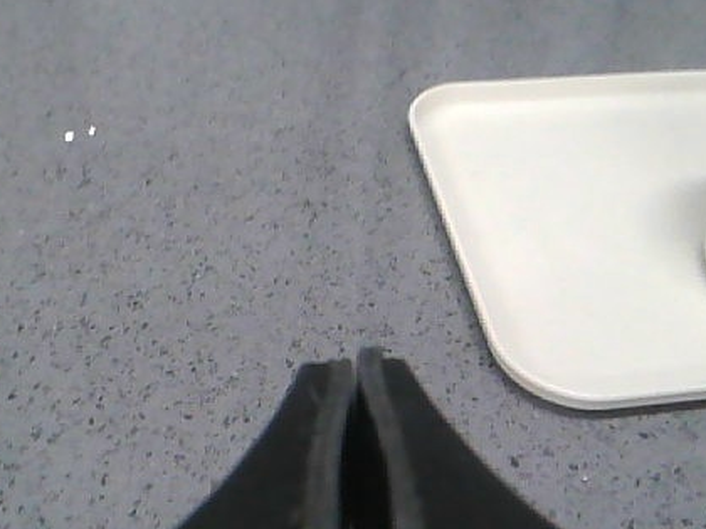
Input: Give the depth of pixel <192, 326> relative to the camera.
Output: 327 mm.
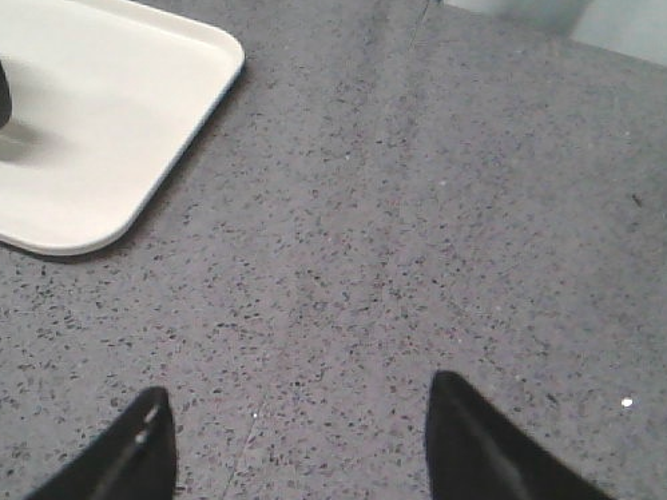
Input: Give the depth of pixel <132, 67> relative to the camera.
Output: 413 mm.
